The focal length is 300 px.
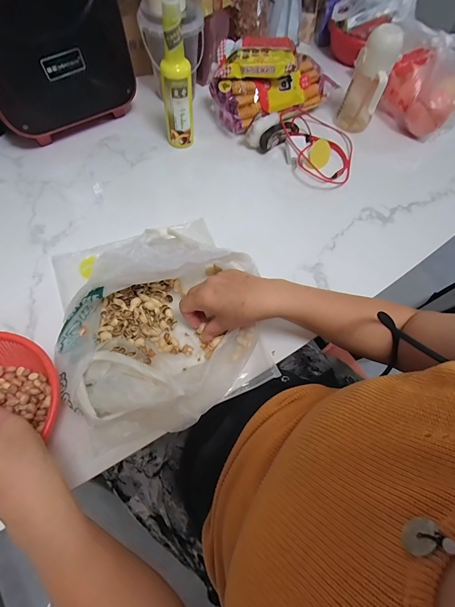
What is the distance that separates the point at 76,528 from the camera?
0.808ft

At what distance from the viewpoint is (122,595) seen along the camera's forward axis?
24.6cm

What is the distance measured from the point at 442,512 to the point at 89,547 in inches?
10.24

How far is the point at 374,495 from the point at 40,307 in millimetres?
456

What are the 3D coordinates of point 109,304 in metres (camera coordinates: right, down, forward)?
(-0.165, 0.001, 0.422)

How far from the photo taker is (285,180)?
23.66 inches

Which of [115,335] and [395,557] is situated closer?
[395,557]

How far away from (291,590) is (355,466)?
0.289 ft

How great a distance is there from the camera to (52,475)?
25.9 centimetres

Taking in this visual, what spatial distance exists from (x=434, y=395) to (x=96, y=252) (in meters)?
0.462

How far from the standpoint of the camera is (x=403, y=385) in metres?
0.250

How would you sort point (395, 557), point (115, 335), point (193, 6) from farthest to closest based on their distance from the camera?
point (193, 6) > point (115, 335) > point (395, 557)

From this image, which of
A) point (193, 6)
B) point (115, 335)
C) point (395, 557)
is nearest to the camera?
point (395, 557)

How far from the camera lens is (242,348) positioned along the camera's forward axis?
412 mm

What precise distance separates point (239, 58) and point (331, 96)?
0.240 metres

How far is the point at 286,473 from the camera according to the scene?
10.17 inches

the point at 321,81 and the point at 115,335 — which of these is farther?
the point at 321,81

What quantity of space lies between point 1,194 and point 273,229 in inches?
19.76

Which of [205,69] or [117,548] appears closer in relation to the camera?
[117,548]

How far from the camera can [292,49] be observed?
61.0 cm

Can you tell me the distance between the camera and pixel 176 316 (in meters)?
0.440

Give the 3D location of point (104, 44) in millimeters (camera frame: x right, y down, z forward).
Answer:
(-213, -447, 522)

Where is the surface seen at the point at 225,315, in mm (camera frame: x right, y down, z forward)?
(-2, 14, 368)
